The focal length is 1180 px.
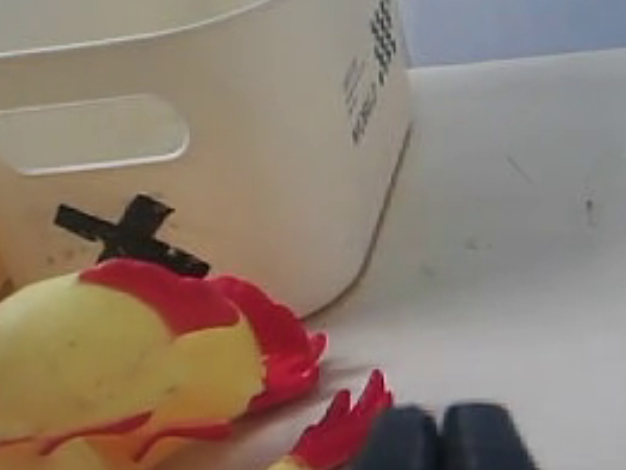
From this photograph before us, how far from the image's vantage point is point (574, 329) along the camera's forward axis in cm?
45.3

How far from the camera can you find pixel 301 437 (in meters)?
0.418

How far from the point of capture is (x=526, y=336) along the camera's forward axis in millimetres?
458

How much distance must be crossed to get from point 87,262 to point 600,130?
10.24 inches

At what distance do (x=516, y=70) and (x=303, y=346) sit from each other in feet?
0.976

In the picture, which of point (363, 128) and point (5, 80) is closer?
point (5, 80)

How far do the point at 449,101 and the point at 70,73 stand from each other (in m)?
0.270

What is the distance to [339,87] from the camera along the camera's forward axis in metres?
0.483

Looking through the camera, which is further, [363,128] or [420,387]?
[363,128]

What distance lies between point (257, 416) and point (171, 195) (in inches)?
3.58

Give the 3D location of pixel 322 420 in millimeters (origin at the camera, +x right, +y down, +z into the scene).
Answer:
(4, 65, 423)

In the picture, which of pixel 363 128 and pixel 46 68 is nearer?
pixel 46 68

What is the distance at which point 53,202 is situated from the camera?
18.81 inches

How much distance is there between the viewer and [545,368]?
43.9cm

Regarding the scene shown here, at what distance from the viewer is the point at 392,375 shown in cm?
46.0

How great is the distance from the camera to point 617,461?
0.389 m

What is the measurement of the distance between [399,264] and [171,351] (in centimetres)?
19.6

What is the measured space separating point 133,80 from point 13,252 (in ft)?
0.356

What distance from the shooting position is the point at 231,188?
46.1cm

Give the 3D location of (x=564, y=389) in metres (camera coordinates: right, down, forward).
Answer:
(0.091, 0.056, 0.425)

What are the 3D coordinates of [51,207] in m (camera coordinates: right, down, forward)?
(-0.102, -0.011, 0.479)
